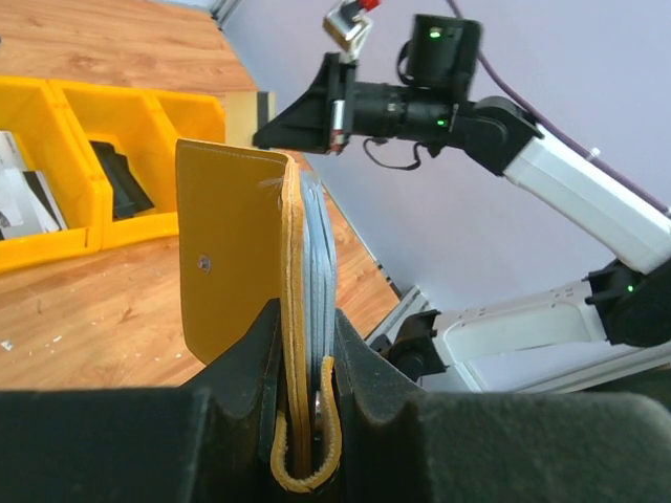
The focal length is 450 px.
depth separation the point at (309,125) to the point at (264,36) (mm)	479
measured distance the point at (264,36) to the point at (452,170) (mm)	490
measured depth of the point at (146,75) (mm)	686
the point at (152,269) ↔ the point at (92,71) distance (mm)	307
